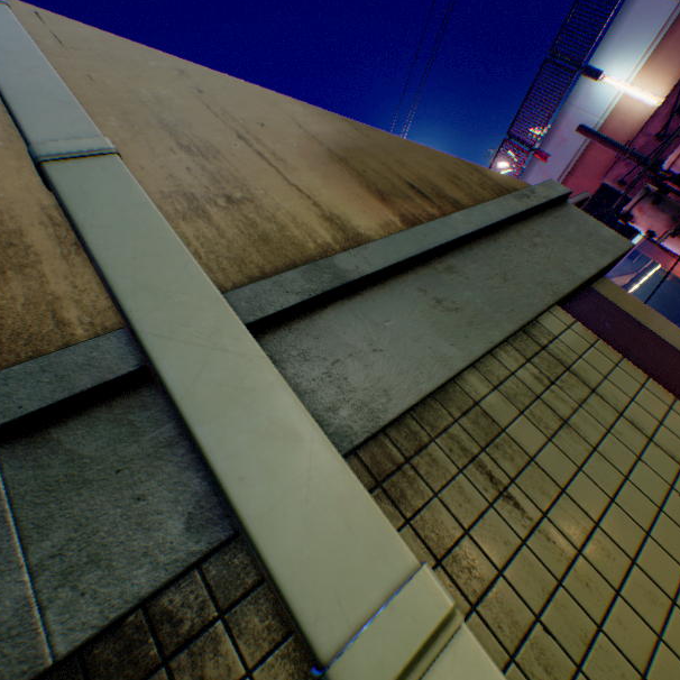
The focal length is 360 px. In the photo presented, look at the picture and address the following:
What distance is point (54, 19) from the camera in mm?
3099

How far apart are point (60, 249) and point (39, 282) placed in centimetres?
20

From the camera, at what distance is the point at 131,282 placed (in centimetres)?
119

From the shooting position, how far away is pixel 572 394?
1.59 metres

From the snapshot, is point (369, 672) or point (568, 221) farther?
point (568, 221)

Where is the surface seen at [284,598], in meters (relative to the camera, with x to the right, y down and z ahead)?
(-0.12, 0.54, 0.76)

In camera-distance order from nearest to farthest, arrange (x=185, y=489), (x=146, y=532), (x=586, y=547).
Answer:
1. (x=146, y=532)
2. (x=185, y=489)
3. (x=586, y=547)

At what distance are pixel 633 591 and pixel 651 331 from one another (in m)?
1.88

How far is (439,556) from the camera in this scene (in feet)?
3.58

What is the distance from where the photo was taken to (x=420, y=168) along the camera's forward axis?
8.82 ft

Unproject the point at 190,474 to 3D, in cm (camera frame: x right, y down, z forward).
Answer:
(-44, 39, 107)

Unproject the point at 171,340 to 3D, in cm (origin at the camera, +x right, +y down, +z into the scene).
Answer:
(-51, 0, 109)

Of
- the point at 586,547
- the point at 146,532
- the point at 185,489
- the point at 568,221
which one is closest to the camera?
the point at 146,532

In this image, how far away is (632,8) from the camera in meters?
9.56

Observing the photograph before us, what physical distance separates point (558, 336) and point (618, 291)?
1.23m

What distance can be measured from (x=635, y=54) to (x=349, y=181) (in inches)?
516

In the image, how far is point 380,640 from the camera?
734mm

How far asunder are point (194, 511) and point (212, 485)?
0.26ft

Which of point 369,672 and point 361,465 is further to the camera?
point 361,465

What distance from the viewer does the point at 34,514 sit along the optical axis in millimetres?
944

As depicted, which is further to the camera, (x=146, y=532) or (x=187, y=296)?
(x=187, y=296)

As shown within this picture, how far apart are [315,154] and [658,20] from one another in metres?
13.1

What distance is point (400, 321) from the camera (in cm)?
162
